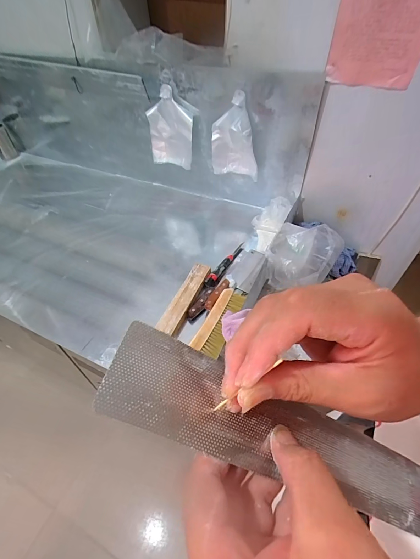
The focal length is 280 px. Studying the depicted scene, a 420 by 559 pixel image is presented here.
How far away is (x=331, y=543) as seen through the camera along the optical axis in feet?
0.380

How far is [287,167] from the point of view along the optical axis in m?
1.036

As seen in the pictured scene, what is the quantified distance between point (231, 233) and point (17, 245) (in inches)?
32.14

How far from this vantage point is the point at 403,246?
3.474 ft

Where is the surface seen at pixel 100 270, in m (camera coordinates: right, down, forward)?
(-0.360, -0.029, 0.937)

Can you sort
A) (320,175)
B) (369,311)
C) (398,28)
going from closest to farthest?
1. (369,311)
2. (398,28)
3. (320,175)

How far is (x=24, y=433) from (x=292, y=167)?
5.461 feet

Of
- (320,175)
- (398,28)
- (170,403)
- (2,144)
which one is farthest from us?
(2,144)

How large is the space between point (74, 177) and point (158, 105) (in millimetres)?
641

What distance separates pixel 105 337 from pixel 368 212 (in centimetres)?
103.6

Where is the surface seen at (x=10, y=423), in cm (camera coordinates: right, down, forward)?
(-97.7, 70.5, 138.8)

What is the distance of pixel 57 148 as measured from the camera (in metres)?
1.426

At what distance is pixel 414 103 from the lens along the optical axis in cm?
82.6

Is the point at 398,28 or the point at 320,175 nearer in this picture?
the point at 398,28

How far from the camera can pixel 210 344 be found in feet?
2.347

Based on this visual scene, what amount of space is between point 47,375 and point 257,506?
154.2 centimetres

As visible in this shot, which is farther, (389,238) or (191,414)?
(389,238)

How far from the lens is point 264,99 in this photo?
89.4cm

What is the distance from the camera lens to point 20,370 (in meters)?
1.549

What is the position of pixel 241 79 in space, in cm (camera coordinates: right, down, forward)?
(10.0, -64.3, 91.3)

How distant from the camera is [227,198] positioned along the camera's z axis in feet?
4.093

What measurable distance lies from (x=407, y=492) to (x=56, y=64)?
138.4 centimetres

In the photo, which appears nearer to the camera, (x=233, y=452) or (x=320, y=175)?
(x=233, y=452)
